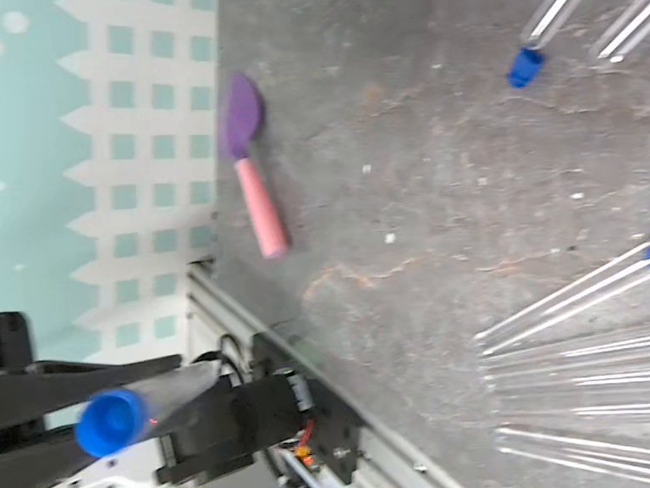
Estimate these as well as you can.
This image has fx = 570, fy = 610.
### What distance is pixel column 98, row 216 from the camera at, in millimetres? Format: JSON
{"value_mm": 757}

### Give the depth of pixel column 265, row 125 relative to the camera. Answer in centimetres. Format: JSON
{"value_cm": 61.4}

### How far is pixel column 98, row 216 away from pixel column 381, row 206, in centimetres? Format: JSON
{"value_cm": 43.9}

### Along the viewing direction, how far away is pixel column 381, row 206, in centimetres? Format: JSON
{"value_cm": 46.6}

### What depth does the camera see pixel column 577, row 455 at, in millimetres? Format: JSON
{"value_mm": 326}

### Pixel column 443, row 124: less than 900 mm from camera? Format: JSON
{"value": true}

